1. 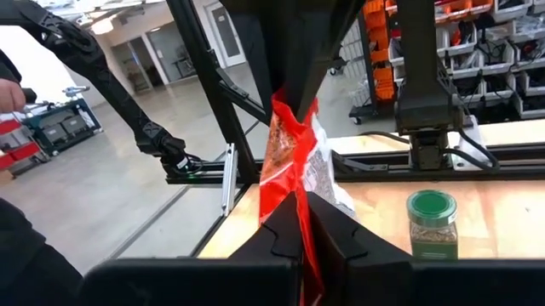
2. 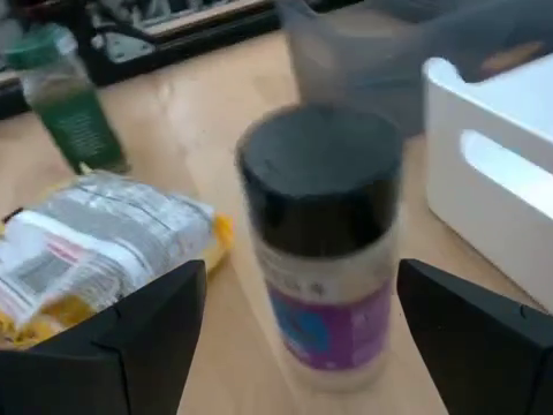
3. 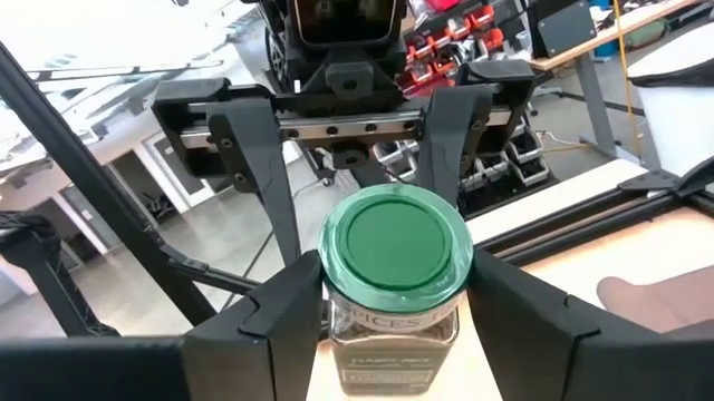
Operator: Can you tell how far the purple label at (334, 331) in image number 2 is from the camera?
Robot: 0.12 m
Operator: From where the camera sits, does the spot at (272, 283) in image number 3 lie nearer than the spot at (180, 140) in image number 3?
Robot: Yes
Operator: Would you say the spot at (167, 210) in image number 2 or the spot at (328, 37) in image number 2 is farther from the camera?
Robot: The spot at (328, 37) in image number 2
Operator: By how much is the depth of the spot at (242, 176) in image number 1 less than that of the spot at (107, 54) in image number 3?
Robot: 2.95 m
